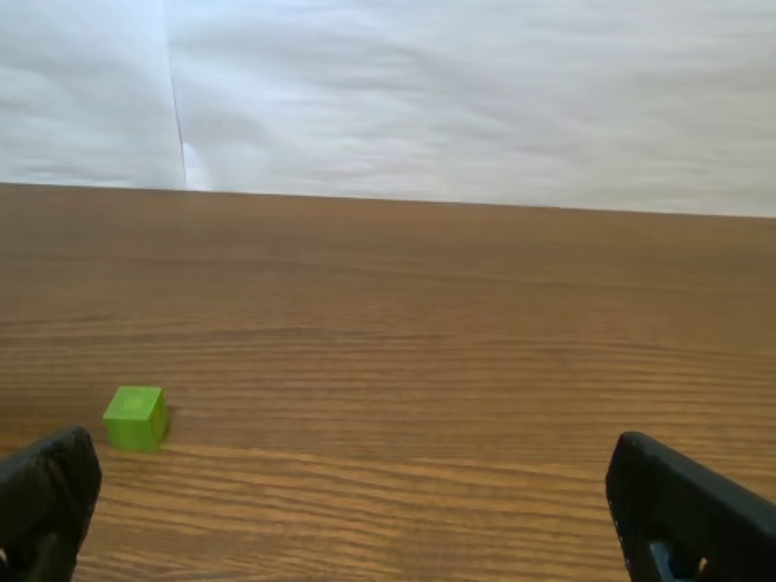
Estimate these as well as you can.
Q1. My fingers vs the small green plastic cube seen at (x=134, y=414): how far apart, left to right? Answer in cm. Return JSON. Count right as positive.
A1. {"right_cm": -12.5}

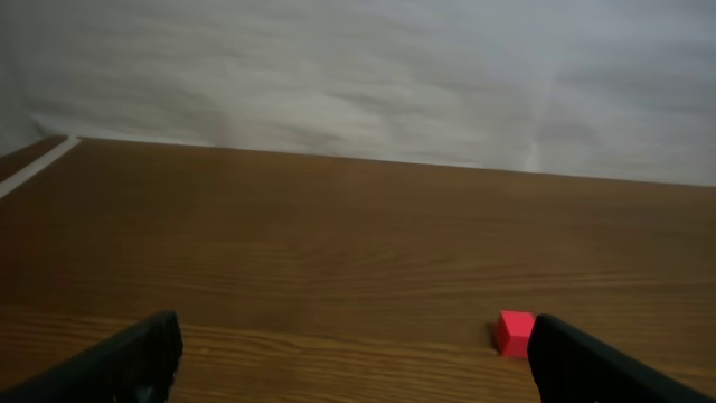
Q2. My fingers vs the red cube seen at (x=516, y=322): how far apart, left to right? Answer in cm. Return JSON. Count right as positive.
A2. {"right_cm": 13.0}

